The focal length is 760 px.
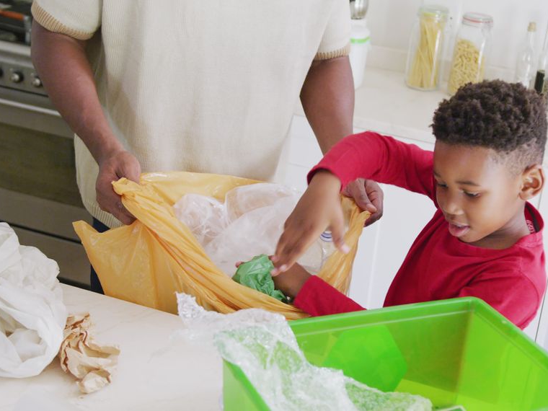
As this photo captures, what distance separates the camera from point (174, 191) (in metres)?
1.23

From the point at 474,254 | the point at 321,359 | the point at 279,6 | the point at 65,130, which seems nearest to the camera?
the point at 321,359

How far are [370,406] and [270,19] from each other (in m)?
0.71

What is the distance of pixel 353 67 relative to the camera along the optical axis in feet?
6.81

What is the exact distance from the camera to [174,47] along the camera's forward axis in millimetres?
1245

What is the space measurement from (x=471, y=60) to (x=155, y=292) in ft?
4.28

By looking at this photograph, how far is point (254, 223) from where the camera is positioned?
3.91 ft

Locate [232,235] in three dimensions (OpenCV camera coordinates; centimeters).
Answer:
(-6, 5, 118)

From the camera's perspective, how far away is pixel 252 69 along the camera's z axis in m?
1.29

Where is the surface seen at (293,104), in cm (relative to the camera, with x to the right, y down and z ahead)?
(3, -18, 136)

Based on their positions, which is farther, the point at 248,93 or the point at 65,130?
the point at 65,130

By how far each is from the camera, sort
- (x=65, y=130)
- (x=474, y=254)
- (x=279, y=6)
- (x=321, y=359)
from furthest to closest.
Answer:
1. (x=65, y=130)
2. (x=279, y=6)
3. (x=474, y=254)
4. (x=321, y=359)

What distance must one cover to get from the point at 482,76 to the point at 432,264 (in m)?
1.23

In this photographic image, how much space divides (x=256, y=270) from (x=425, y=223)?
0.96 m

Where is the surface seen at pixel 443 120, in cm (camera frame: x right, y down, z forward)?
(20, -10, 90)

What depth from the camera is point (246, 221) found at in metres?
1.20

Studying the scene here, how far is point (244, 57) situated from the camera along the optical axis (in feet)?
4.17

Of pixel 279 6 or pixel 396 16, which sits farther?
pixel 396 16

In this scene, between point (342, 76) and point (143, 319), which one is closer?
point (143, 319)

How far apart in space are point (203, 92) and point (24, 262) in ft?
1.40

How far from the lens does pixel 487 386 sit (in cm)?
81

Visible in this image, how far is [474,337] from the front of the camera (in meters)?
0.81

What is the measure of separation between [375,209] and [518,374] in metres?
0.48
